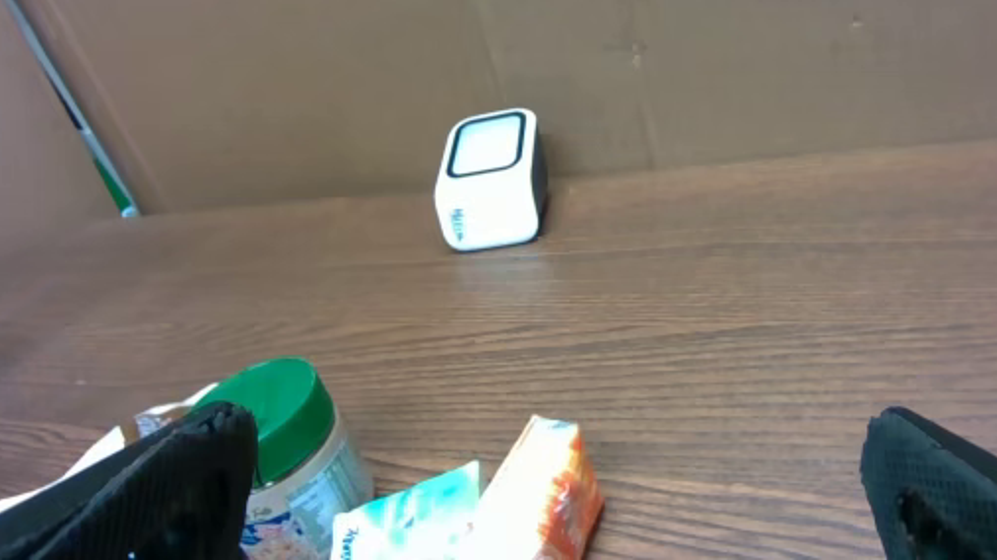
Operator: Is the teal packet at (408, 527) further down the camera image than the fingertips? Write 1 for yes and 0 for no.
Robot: 1
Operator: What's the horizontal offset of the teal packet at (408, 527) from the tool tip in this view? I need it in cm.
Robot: 6.8 to the left
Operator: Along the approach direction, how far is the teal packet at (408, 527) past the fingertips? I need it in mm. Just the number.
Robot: 119
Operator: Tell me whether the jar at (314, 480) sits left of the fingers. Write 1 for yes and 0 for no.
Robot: 1
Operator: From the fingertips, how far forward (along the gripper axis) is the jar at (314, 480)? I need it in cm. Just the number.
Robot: 13.9
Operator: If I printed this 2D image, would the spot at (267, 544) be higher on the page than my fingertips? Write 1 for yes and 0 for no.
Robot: 0
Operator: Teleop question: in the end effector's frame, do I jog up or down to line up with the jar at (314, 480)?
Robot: down
